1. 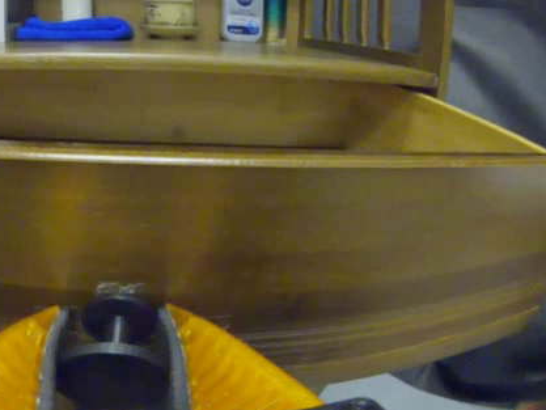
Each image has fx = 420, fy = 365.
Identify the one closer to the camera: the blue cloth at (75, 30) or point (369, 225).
point (369, 225)
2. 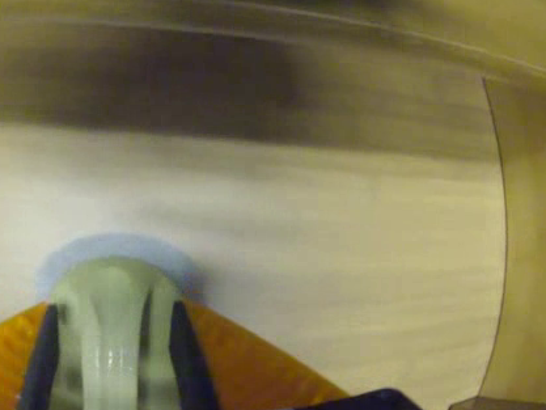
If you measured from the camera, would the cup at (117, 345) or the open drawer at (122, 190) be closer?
the cup
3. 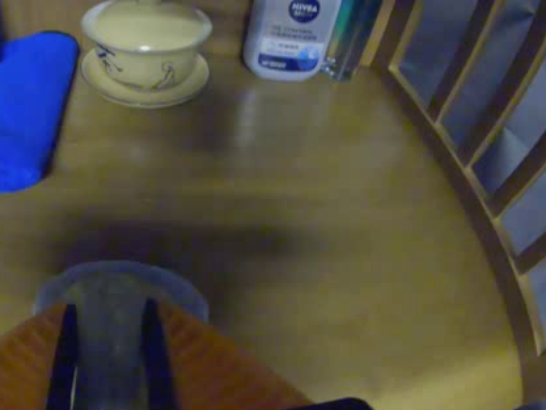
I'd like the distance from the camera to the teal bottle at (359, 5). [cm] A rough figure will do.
approximately 28 cm
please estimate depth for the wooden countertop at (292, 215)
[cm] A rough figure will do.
approximately 23 cm
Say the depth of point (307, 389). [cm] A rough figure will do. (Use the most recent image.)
approximately 17 cm
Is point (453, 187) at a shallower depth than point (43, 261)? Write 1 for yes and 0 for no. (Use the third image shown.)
0
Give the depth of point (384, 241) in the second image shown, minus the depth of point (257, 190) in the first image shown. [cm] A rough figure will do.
9 cm
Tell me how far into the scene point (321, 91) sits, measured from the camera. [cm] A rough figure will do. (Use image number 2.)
approximately 23 cm
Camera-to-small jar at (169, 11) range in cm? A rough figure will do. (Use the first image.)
approximately 48 cm
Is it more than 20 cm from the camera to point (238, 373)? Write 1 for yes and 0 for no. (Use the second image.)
0
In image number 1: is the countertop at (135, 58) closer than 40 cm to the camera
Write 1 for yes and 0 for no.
1
